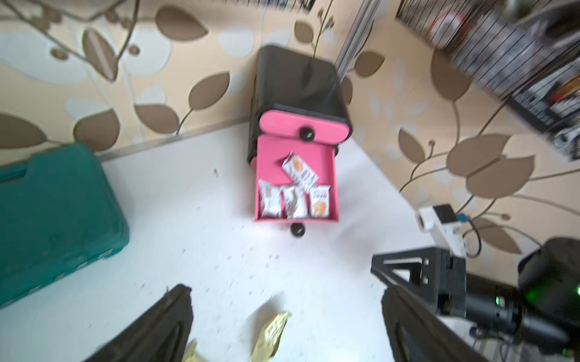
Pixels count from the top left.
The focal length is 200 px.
Considering the green tool case at (63, 224) and the creased packet at (270, 200), the object farther from the gripper's fingertips is the green tool case.
compared to the green tool case at (63, 224), the orange-printed packet at (294, 166) is more to the right in this shot.
In this shot, the vertical image direction of the orange-printed packet at (294, 166) with respect to the green tool case at (63, 224) is up.
